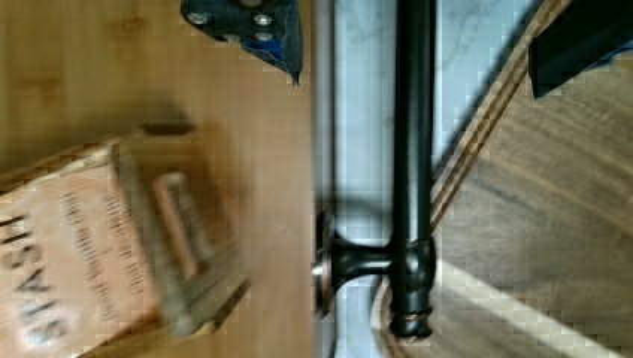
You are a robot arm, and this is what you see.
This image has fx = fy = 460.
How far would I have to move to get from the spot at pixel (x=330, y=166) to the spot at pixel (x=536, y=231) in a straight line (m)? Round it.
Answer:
It comes to 0.14 m.
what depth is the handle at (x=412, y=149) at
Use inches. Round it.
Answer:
Close to 10 in.
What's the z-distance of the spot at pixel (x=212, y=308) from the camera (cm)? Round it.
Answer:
It's roughly 17 cm from the lens.
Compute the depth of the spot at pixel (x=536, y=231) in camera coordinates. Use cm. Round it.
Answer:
About 30 cm from the camera.
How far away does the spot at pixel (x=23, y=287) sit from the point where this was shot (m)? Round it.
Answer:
0.17 m from the camera.
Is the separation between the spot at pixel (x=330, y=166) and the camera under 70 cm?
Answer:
Yes
